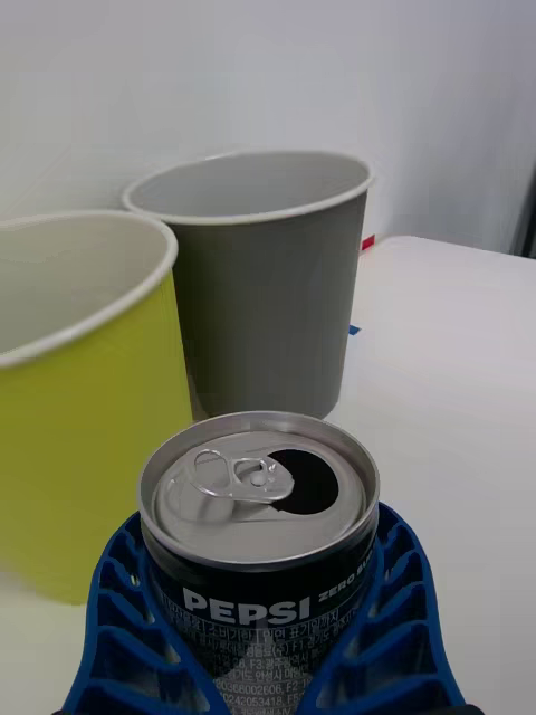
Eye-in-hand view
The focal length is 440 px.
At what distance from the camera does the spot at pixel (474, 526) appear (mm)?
roughly 339 millimeters

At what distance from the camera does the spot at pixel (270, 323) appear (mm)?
roughly 345 millimeters

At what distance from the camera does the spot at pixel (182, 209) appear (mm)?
roughly 429 millimeters

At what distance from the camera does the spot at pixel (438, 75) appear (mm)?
roughly 745 millimeters

